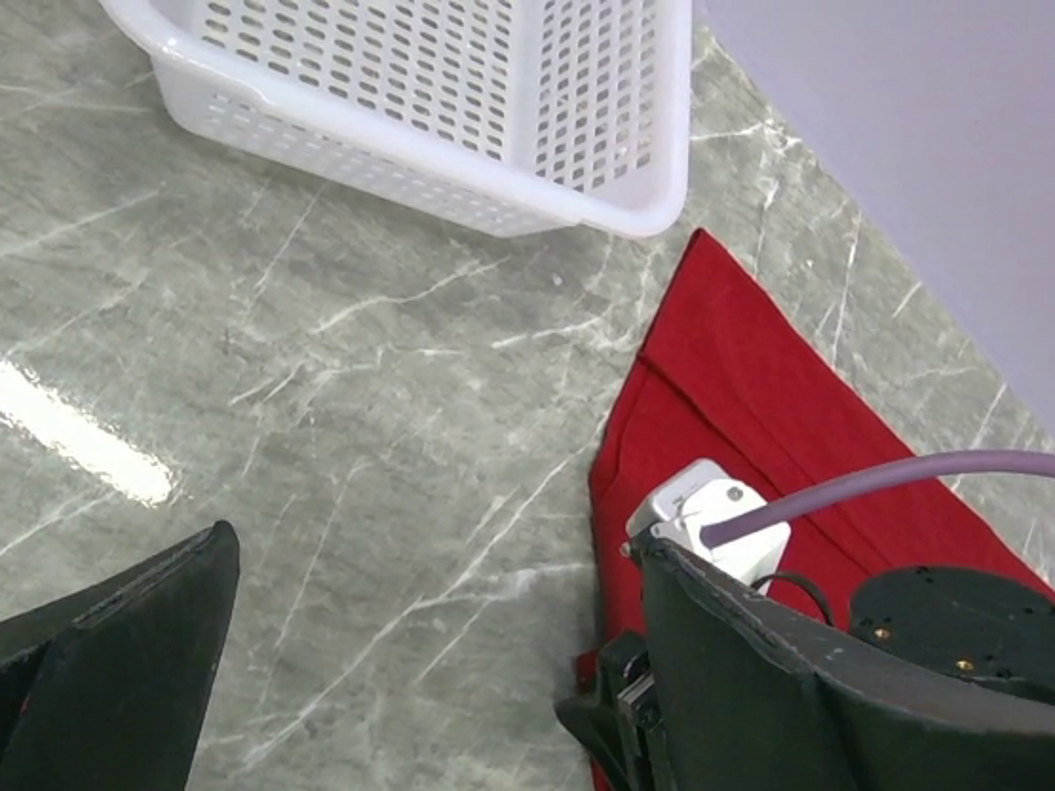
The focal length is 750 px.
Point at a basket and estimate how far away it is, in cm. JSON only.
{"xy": [510, 118], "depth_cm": 43.9}
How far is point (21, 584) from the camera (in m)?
0.292
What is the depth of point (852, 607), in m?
0.228
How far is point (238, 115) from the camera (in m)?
0.316
